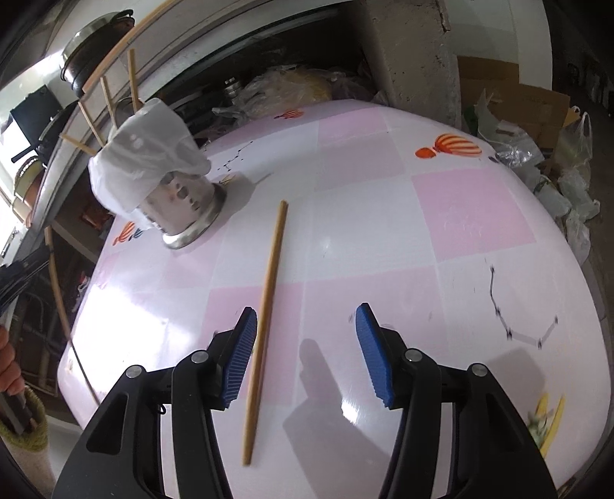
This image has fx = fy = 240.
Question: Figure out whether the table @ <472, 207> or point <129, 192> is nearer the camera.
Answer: The table @ <472, 207>

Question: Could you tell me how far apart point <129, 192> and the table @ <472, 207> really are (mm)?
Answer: Approximately 330mm

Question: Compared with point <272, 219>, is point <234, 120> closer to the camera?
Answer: No

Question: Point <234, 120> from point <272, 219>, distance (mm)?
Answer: Approximately 548mm

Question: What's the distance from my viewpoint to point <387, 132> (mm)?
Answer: Approximately 260mm

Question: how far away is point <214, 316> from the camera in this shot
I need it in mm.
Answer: Approximately 196mm

